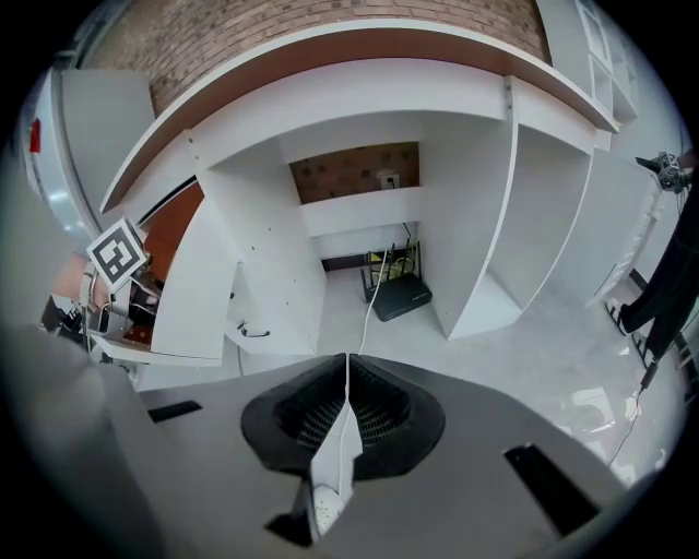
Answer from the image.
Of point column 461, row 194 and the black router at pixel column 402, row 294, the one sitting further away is the black router at pixel column 402, row 294.
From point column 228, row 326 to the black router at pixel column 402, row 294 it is 67.6 cm.
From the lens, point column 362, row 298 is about 78.0 cm away.
